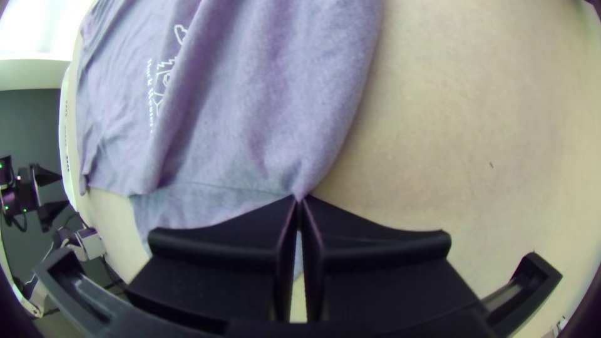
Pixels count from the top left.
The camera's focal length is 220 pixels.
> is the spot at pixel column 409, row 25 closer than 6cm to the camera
No
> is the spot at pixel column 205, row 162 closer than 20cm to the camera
Yes
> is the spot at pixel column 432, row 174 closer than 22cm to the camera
Yes
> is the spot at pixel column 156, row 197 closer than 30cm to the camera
Yes
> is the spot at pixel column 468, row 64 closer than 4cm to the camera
No
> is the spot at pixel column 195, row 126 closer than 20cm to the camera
Yes
